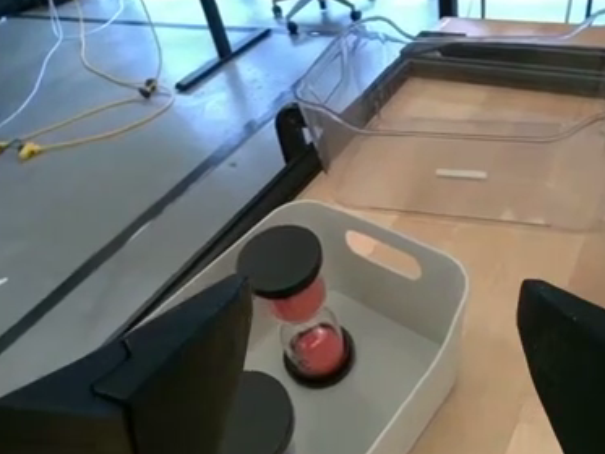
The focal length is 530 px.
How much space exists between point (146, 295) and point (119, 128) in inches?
49.62

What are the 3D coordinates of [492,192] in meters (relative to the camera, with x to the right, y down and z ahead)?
(0.142, -0.026, 0.384)

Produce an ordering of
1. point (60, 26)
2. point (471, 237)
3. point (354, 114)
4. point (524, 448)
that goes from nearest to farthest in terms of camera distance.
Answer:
point (524, 448), point (471, 237), point (354, 114), point (60, 26)

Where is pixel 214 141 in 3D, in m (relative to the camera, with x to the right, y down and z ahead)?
(-0.387, -0.382, 2.359)

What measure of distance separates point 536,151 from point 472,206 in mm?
78

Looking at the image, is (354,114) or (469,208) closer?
(469,208)

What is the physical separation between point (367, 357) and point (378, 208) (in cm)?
15.1

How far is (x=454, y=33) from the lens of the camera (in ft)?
2.055

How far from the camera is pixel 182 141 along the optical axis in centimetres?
242.8

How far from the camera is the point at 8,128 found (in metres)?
2.907

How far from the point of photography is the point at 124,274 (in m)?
1.799

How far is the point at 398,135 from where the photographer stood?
37.5 centimetres

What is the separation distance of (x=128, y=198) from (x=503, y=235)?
1.951m

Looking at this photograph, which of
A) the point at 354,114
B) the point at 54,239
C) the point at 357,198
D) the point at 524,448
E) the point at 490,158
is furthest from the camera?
the point at 54,239

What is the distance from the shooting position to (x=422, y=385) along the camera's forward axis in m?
0.261

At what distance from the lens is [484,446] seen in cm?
28.3

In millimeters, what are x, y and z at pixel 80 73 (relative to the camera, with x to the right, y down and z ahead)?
(-1380, -958, 3310)

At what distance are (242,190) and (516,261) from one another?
171.8 centimetres

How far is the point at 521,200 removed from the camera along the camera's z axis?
38.0 centimetres

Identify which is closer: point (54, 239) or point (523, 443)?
point (523, 443)

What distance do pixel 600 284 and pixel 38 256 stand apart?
2013 millimetres

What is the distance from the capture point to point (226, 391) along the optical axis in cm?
9.3

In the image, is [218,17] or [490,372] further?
[218,17]
